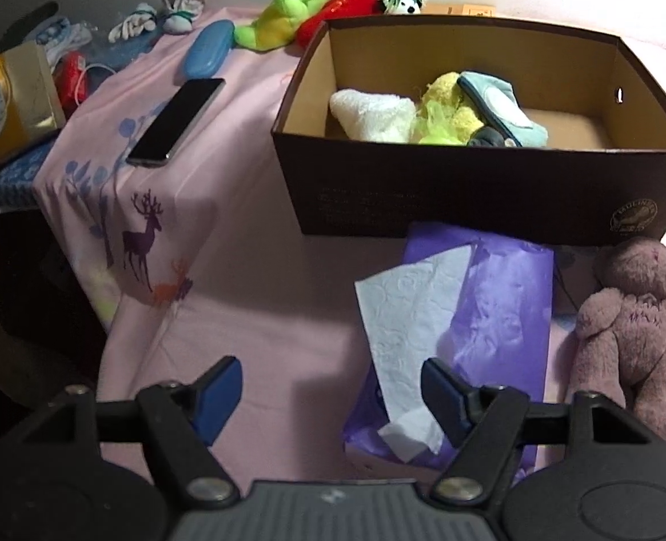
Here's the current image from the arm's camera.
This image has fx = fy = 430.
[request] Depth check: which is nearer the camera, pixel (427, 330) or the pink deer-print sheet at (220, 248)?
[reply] pixel (427, 330)
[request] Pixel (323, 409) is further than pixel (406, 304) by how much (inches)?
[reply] 1.6
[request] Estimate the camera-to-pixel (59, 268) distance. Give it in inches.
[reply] 42.1
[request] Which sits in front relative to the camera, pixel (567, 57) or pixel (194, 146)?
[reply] pixel (567, 57)
